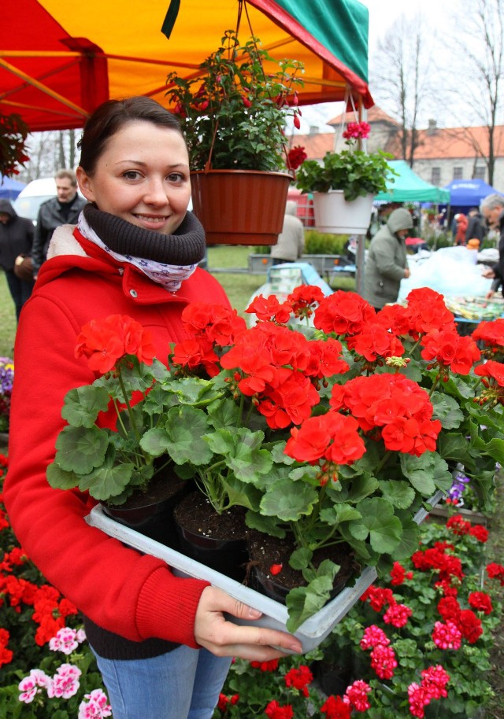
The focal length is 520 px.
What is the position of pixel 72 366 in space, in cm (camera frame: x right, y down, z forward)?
(-38, 1, 111)

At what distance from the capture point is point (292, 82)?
2.06 meters

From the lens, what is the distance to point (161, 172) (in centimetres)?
129

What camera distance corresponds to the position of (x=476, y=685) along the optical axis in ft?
6.54

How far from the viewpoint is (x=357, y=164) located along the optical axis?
283cm

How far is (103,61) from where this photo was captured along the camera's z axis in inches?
105

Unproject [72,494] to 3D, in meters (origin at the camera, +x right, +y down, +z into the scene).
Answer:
(-0.36, 0.27, 1.06)

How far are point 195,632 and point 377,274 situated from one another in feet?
18.1

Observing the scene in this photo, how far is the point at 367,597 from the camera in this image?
2.27m

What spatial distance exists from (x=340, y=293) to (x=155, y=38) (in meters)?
1.86

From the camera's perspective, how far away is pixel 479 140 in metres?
47.2

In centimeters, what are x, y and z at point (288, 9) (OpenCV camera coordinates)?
(11, -101, 151)

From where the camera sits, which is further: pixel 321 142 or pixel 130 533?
pixel 321 142

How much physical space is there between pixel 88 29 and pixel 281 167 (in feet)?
3.79

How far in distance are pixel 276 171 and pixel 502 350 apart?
1.19m

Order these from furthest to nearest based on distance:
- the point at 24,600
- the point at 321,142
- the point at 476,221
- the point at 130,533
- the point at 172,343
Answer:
the point at 321,142
the point at 476,221
the point at 24,600
the point at 172,343
the point at 130,533

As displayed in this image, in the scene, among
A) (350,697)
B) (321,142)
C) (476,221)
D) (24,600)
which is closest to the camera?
(350,697)

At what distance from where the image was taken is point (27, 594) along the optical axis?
2156mm

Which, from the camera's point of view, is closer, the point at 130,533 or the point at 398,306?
the point at 130,533

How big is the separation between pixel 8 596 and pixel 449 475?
6.80 ft

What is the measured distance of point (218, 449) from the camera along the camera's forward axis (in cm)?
89

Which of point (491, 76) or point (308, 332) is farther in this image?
point (491, 76)

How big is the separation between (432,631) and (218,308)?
1899 mm
